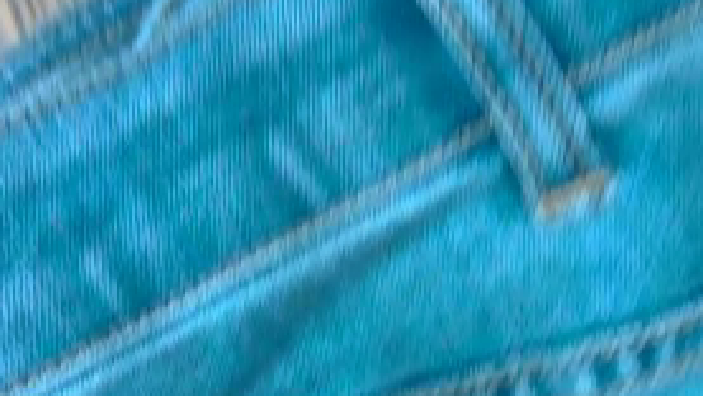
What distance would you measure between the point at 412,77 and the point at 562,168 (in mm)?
40

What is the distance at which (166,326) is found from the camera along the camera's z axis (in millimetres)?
186

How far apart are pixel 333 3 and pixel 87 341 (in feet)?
0.291

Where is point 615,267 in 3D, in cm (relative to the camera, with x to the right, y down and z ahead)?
(6.3, 1.6, 18.9)

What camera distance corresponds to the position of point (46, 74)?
0.186 metres

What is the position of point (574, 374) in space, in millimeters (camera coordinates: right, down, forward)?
(53, 42, 189)

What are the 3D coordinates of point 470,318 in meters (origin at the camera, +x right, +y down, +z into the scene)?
(0.028, 0.028, 0.189)

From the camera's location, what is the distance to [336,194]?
0.187m

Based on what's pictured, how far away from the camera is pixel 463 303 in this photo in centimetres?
18.9

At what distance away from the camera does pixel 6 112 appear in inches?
7.31

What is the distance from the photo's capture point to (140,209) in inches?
7.33

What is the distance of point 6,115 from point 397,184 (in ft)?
0.261

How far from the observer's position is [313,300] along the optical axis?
187 mm

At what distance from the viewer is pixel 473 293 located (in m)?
0.189

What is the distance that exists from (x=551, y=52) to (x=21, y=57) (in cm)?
11.1

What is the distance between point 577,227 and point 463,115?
1.47 inches

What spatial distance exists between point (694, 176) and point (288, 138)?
9.5cm

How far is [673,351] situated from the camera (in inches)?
7.46
